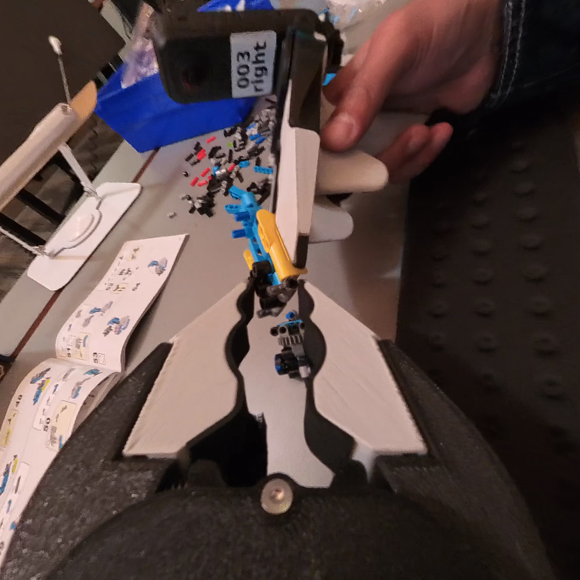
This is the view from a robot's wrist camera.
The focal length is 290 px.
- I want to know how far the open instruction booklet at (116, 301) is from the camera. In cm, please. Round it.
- About 34 cm.
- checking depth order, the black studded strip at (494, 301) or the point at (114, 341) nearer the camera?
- The black studded strip at (494, 301).
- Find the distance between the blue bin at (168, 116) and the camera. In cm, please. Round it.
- About 49 cm.
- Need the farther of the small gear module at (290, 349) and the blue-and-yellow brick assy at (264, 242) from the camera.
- The small gear module.
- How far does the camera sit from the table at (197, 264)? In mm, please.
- About 331 mm.
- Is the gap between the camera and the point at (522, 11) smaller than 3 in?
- No.
